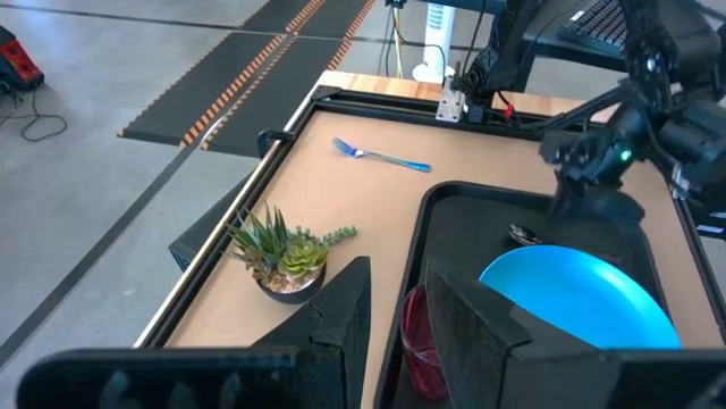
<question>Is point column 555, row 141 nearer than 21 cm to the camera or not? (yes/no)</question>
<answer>No.</answer>
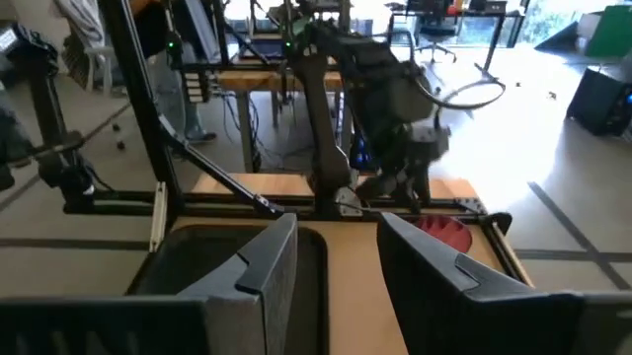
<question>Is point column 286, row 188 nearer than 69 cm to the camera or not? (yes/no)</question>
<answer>No.</answer>
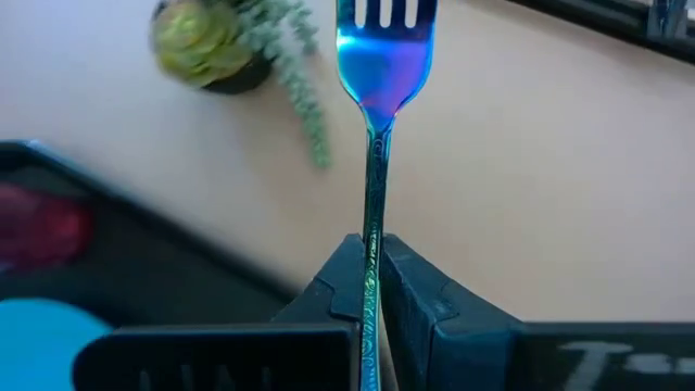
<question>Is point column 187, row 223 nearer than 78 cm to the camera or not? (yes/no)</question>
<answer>Yes.</answer>
